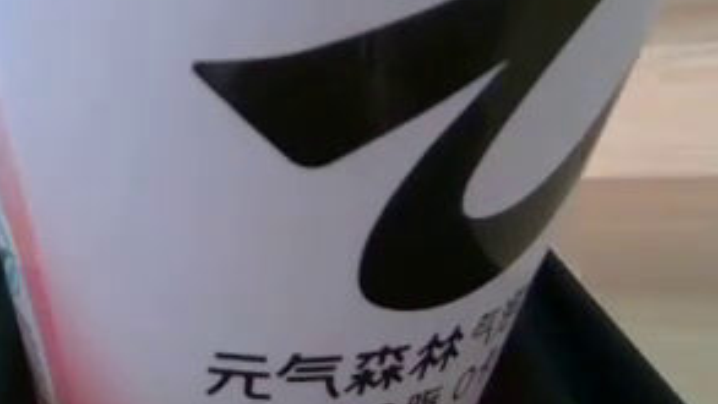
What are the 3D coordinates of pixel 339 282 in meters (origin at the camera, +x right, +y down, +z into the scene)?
(-0.002, 0.007, 0.068)

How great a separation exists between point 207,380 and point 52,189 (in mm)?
23

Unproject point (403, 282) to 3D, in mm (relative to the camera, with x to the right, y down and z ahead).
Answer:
(3, 7, 70)

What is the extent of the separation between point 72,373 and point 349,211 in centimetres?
3.3

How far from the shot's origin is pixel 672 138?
54.7 cm

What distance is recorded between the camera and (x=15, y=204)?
2.48 inches

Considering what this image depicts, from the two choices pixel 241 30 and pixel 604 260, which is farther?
pixel 604 260

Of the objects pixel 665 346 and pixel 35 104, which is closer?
pixel 35 104

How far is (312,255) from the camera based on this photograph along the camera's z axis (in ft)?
0.213

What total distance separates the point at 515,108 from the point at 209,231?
0.025 meters

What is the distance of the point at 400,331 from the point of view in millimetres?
74

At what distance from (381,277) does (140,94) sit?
26 millimetres

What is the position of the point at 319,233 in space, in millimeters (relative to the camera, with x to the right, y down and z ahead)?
(-3, 3, 64)

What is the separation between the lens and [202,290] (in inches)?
2.57

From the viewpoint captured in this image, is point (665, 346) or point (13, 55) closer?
point (13, 55)

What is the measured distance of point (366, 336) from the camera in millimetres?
72

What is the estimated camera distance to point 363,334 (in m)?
0.072

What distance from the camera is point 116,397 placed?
0.074 metres

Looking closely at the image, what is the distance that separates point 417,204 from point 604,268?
17.07 inches

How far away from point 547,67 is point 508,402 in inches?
1.92

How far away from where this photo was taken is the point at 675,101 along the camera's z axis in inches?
21.10
